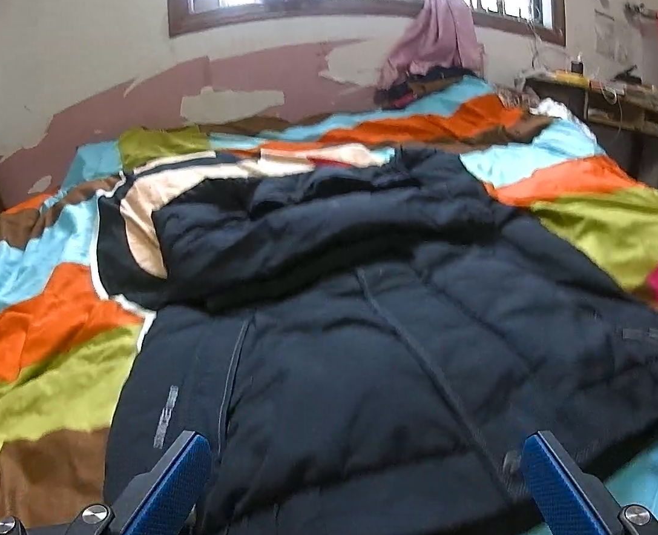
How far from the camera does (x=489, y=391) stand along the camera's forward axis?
19.0 centimetres

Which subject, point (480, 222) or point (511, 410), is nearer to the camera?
point (511, 410)

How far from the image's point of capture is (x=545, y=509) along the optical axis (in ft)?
0.25

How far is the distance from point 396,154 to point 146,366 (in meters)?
0.51

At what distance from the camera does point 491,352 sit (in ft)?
0.71

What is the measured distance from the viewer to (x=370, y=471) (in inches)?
5.90

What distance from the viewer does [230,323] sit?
35.4 centimetres

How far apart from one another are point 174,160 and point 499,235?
2.141 feet

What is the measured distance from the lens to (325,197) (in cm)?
49.9

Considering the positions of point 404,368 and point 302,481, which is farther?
point 404,368

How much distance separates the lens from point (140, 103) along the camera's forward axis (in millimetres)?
1148

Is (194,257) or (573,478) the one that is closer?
(573,478)

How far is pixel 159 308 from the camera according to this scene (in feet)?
1.38

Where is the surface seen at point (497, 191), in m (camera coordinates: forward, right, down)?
(0.669, 0.324, -0.160)

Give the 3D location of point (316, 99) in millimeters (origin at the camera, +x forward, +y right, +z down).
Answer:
(1324, -57, -646)

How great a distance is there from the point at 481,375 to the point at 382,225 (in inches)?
9.61

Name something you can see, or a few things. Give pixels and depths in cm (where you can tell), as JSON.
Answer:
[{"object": "bright striped bedspread", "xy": [28, 391]}, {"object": "dark navy quilted puffer jacket", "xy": [361, 343], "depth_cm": 23.7}]

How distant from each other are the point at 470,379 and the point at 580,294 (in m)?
0.24
